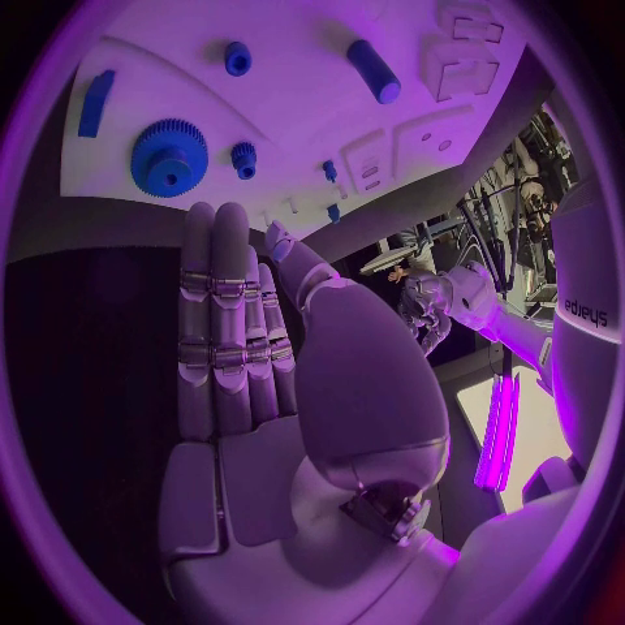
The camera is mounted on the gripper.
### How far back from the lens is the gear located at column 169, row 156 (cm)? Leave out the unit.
7.8

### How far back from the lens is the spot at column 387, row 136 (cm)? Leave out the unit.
15.0

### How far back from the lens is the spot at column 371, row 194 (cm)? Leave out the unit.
27.6

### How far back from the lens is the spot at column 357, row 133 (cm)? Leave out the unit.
14.3

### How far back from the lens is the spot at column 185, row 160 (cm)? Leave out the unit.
8.8

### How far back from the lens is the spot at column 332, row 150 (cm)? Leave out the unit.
16.1

